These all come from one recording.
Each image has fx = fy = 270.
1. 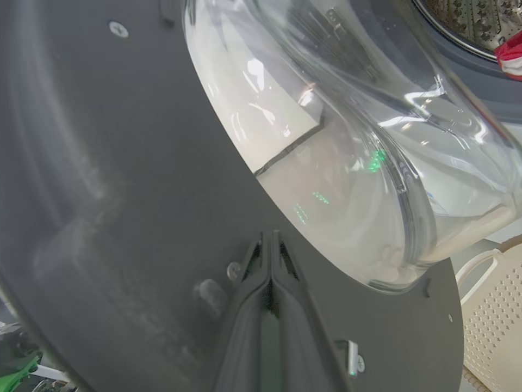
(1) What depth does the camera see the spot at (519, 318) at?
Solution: 15.8 inches
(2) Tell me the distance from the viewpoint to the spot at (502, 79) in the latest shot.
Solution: 12.4 inches
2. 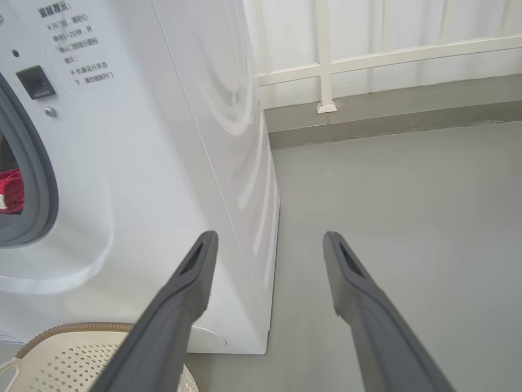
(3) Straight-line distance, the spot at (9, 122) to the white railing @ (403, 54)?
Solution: 41.7 inches
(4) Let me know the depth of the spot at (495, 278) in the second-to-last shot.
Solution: 15.2 inches
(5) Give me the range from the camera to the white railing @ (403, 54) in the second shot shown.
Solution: 35.2 inches
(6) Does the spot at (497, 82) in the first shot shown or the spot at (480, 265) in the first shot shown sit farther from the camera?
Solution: the spot at (480, 265) in the first shot shown
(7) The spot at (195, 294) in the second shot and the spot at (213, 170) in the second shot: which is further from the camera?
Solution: the spot at (213, 170) in the second shot
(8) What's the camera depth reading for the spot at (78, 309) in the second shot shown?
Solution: 15.6 inches
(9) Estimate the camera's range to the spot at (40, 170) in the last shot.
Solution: 10.0 inches
